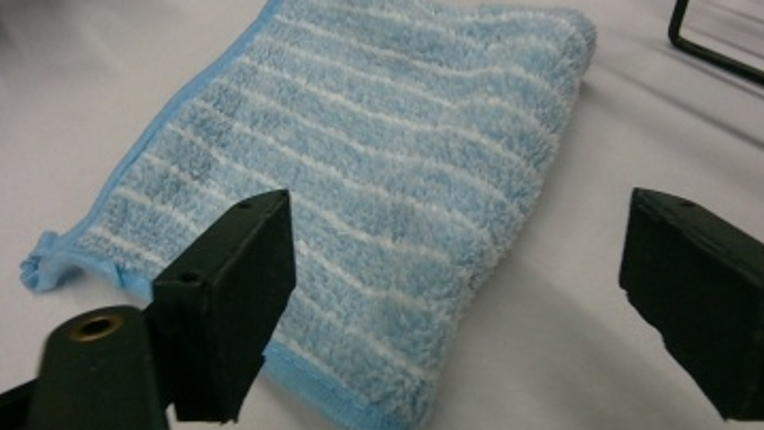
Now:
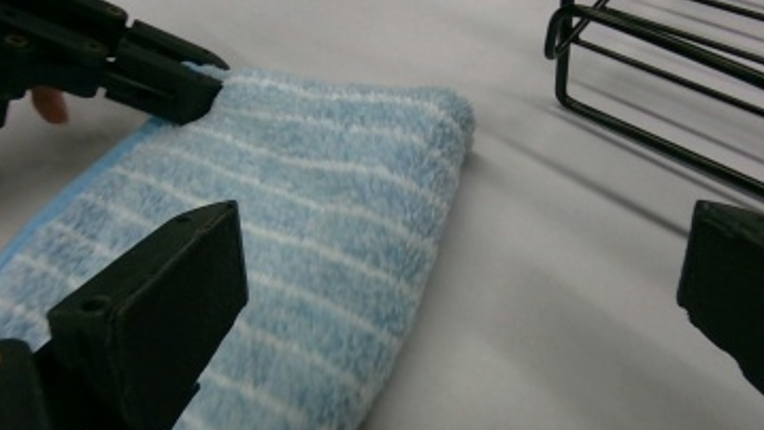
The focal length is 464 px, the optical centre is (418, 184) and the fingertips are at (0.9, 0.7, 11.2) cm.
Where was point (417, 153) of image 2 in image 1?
[551, 58]
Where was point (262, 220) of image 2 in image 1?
[395, 111]
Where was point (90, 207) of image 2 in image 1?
[225, 90]
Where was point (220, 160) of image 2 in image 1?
[351, 62]
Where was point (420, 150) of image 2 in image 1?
[553, 56]
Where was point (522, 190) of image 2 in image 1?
[631, 114]
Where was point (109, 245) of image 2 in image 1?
[249, 124]
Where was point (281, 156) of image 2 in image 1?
[415, 59]
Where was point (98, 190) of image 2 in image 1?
[231, 76]
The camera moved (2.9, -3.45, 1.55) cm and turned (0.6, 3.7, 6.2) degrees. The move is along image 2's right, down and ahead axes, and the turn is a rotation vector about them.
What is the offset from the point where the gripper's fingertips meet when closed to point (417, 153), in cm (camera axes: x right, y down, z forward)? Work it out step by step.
In image 1: (551, 58)
Lens distortion: small
Without the rotation = (551, 58) rotated by (-0.6, -3.7, -6.2) degrees = (505, 53)
Parallax in y = 53 - 153 = -100 px
Pixels from centre = 53 - 184 = -131 px
Depth = (focal length * move down - pixels from centre * move ahead) / parallax = (464 * (-3.45) - (-131) * 1.55) / (-100) = (-1600.8 - (-203.05)) / (-100) = -1397.75 / (-100) = 14.0 cm
Right of the camera = (x - centre x) * depth / focal length = (417 - 418) * 14.0 / 464 = 0.0 cm
Down from the camera = (y - centre y) * depth / focal length = (153 - 184) * 14.0 / 464 = -0.9 cm
From the fingertips = (right, down, depth) - fingertips = (0.0, -0.9, 14.0) - (0.9, 0.7, 11.2) = (-0.9, -1.6, 2.8) cm
Between the fingers? no
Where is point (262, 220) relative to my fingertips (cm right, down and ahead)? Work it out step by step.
In image 1: (395, 111)
Lens distortion: small
Without the rotation = (395, 111) rotated by (-0.6, -3.7, -6.2) degrees = (357, 120)
Parallax in y = 120 - 220 = -100 px
Pixels from centre = 120 - 184 = -64 px
Depth = (focal length * move down - pixels from centre * move ahead) / parallax = (464 * (-3.45) - (-64) * 1.55) / (-100) = (-1600.8 - (-99.2)) / (-100) = -1501.6 / (-100) = 15.0 cm
Right of the camera = (x - centre x) * depth / focal length = (262 - 418) * 15.0 / 464 = -5.0 cm
Down from the camera = (y - centre y) * depth / focal length = (220 - 184) * 15.0 / 464 = 1.2 cm
From the fingertips = (right, down, depth) - fingertips = (-5.0, 1.2, 15.0) - (0.9, 0.7, 11.2) = (-5.9, 0.5, 3.8) cm
Between the fingers? no
